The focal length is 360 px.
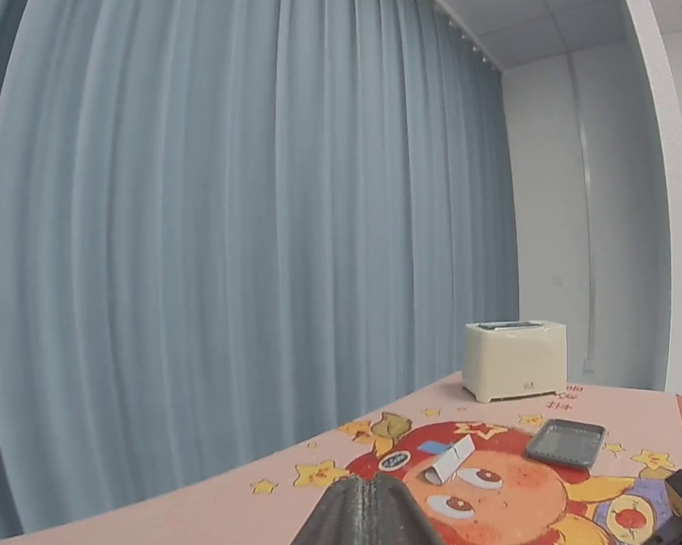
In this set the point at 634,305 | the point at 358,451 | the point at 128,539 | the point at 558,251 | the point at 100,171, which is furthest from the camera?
the point at 558,251

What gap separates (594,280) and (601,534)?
2.561m

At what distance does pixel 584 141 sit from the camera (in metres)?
2.329

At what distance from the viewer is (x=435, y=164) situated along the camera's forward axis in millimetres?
1858

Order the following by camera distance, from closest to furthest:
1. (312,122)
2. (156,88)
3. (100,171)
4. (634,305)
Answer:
(100,171)
(156,88)
(312,122)
(634,305)

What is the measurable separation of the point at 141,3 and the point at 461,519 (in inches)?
53.29

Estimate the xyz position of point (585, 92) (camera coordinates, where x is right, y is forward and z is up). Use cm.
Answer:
(187.0, 230.2, 143.0)

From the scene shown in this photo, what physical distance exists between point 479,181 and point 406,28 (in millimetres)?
1055

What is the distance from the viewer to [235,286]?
1.031 metres

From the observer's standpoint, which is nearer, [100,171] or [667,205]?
[100,171]

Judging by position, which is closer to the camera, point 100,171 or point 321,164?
point 100,171

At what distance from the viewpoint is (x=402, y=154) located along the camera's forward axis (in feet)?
5.390

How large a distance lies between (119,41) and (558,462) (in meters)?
1.309

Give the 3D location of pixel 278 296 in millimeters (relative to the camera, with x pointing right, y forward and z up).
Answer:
(-192, 1113, -75)

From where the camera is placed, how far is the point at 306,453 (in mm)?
525

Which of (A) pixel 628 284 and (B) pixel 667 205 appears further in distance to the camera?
(A) pixel 628 284

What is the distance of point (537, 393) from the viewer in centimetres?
70.5

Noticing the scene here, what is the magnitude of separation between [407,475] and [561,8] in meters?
2.940

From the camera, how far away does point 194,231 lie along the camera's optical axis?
0.962 meters

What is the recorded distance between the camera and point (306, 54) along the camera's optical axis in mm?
1245

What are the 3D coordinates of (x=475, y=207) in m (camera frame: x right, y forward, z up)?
(0.852, 2.192, 0.420)

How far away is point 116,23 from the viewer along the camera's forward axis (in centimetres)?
76.5

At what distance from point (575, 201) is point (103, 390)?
296.3cm
